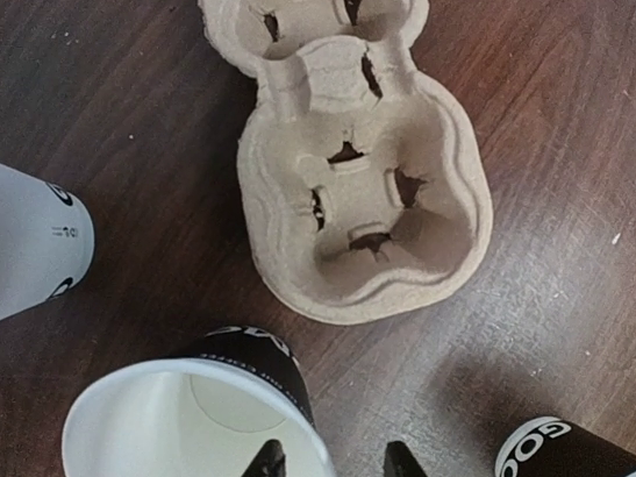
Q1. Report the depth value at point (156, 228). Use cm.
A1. That's 20.3 cm.

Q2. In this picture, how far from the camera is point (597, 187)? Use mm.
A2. Depth: 205 mm.

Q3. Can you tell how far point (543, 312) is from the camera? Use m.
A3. Maybe 0.204 m.

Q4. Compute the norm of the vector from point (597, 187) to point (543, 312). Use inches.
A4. Just about 3.5 in.

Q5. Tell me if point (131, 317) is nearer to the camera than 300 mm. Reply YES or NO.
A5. YES.

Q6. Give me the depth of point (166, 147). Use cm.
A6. Its depth is about 20.3 cm.

